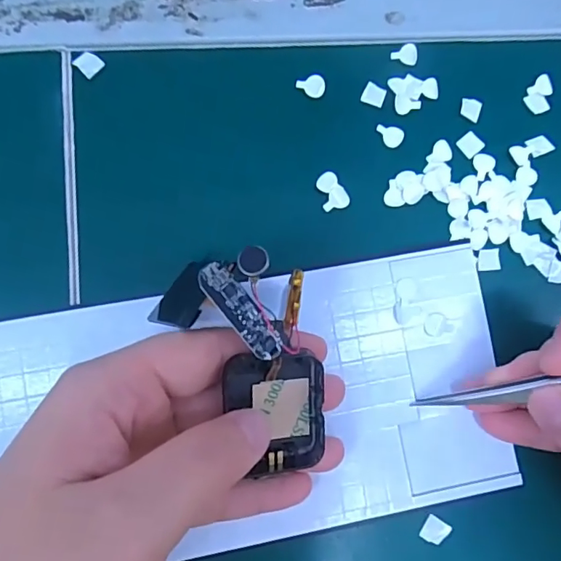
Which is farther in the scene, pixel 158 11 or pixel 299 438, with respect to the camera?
pixel 158 11

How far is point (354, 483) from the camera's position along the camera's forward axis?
0.630ft

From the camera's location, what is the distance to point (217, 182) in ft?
0.687

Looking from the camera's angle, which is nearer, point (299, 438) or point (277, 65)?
point (299, 438)

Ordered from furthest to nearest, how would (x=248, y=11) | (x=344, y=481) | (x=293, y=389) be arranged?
1. (x=248, y=11)
2. (x=344, y=481)
3. (x=293, y=389)

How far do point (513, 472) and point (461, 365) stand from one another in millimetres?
46

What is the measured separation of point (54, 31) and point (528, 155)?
201mm

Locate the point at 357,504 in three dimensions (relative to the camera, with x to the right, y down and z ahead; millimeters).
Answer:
(29, 84, 191)

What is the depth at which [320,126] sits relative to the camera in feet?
0.692

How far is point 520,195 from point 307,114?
0.095 meters

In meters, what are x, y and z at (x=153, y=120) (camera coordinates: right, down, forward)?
(-0.052, -0.065, 0.208)

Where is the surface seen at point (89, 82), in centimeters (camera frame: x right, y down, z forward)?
(-7.7, -7.9, 20.5)

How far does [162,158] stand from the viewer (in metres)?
0.207

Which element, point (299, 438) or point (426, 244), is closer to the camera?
point (299, 438)

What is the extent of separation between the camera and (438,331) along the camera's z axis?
204 millimetres

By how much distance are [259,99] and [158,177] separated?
0.175 ft

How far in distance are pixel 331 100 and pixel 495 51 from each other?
77 millimetres

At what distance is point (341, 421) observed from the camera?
0.637 ft

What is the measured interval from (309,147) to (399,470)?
0.435 ft

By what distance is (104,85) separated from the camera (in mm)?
206

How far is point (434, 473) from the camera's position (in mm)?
198

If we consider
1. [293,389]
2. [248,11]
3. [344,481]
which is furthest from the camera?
[248,11]

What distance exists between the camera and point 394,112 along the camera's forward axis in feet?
0.702
